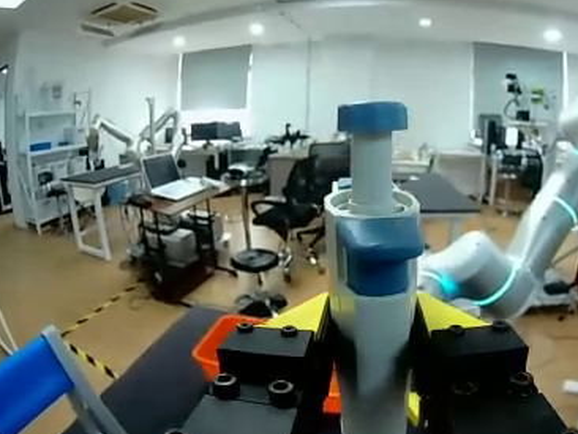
Distance from camera to the point at (510, 152): does it exceed 6.9 meters?
no
does the point at (411, 54) exceed 10 meters in distance from the camera
no
In terms of distance to the camera, which is greater: the point at (551, 217) or the point at (477, 93)?
the point at (477, 93)
Could you estimate how far the point at (232, 223) is from the camera in m?
3.95 meters
Distance of the point at (307, 44) from camera < 2 meters?
no
What's the camera depth reading for the point at (217, 198) in m?
5.00 meters
Give the 3D distance separating the point at (477, 93) and the point at (307, 44). Report lengths in m.
2.84 meters
